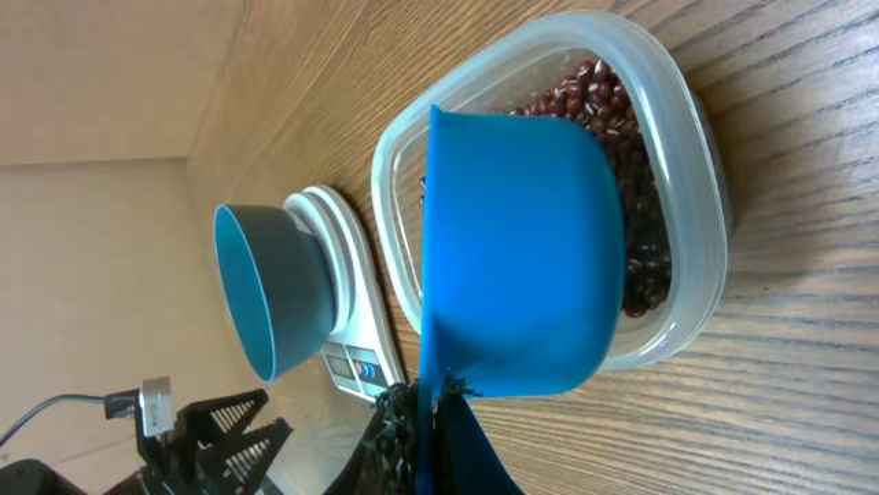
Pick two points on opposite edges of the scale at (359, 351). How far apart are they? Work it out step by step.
Physical size: about 22.1 cm
Edge pixels: (314, 186), (373, 402)
Apparent size = sqrt((373 - 314)^2 + (402 - 186)^2) = 224 px
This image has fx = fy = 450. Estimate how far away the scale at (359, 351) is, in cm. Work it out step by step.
Distance = focal length * physical size / apparent size = 450 * 22.1 / 224 = 44.4 cm
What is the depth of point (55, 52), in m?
0.559
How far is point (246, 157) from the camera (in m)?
0.671
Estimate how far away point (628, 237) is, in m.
0.157
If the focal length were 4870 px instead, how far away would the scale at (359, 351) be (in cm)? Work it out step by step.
Distance = focal length * physical size / apparent size = 4870 * 22.1 / 224 = 480.5 cm
